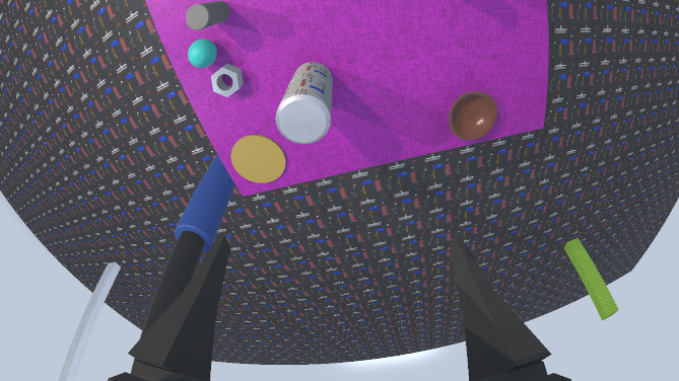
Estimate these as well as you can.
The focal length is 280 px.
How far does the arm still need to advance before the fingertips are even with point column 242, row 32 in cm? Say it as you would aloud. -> Thirty-one centimetres.
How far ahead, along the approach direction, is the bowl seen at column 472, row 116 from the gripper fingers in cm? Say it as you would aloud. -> Thirty-one centimetres.
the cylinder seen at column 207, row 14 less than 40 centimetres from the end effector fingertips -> Yep.
